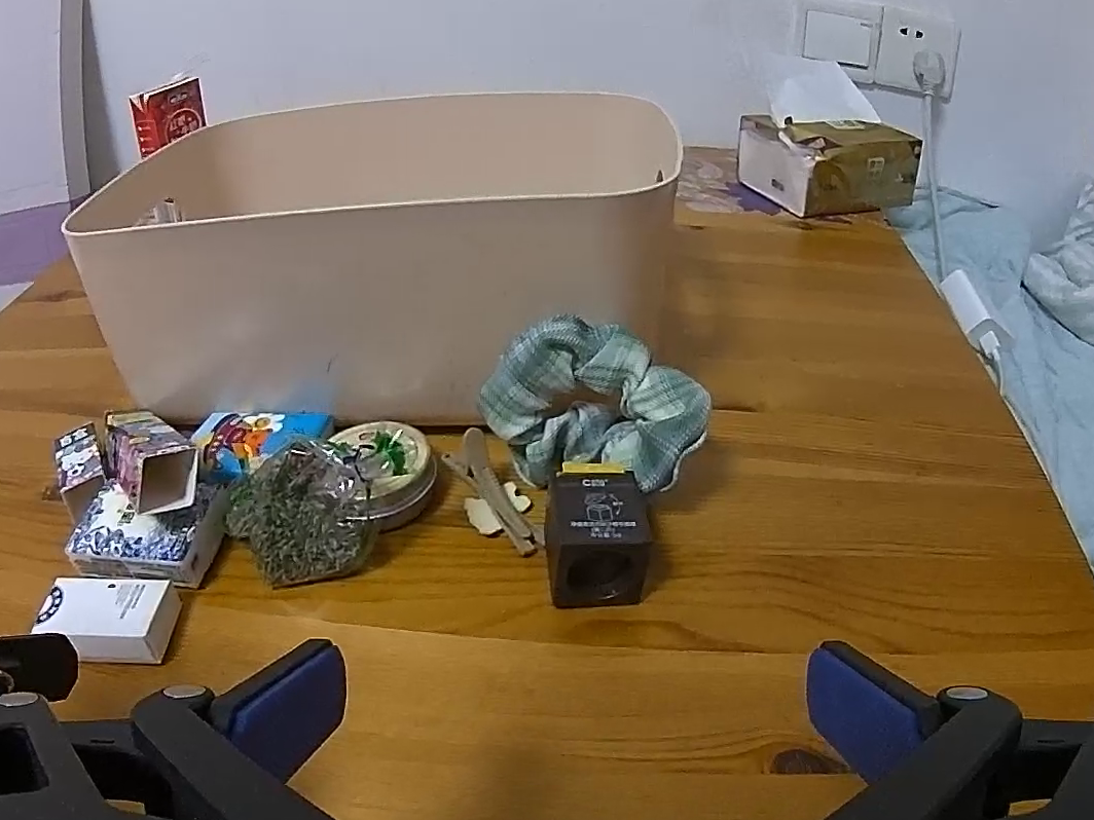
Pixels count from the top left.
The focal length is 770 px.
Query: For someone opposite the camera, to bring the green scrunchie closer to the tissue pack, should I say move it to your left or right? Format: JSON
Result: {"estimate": "left"}
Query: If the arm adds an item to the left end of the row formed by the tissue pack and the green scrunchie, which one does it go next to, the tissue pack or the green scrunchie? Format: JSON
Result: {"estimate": "the green scrunchie"}
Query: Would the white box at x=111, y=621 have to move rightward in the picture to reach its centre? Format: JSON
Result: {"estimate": "yes"}
